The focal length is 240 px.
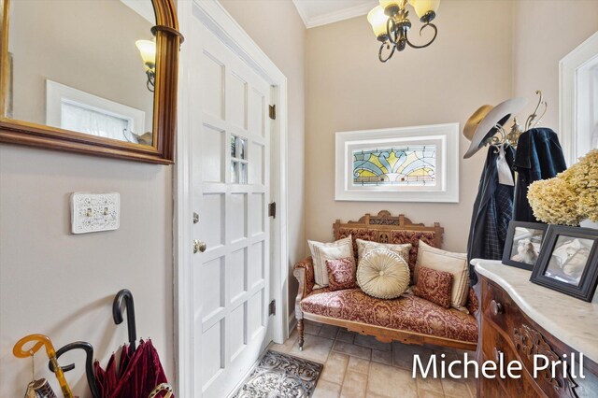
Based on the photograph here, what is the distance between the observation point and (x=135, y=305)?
90 centimetres

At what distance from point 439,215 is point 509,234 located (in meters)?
1.38

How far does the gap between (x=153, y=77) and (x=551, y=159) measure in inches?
71.2

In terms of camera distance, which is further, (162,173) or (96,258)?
(162,173)

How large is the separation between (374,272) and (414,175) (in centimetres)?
108

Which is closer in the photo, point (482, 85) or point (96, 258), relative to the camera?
point (96, 258)

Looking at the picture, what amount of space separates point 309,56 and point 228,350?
2.89 m

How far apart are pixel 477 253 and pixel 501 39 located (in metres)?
2.03

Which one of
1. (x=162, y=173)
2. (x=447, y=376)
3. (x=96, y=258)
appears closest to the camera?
(x=96, y=258)

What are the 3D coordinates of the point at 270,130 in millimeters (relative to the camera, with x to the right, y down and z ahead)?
(-244, -589, 2025)

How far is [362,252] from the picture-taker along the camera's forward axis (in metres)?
2.27

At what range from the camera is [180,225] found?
1.06 meters

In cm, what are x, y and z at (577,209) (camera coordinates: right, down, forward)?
(85, 3, 72)

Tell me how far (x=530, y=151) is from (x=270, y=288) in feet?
6.24

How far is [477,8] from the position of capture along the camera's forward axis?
218 cm

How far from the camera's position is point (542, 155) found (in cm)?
115

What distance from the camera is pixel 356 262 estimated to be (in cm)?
231

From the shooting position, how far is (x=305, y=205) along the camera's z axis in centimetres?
267

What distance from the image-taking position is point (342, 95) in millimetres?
2574

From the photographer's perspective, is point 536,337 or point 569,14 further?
point 569,14

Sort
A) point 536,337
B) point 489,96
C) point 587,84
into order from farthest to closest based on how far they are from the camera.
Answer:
point 489,96 > point 587,84 > point 536,337

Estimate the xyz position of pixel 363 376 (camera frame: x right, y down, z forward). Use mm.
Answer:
(453, 1261, 1674)

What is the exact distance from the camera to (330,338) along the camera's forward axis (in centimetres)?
211
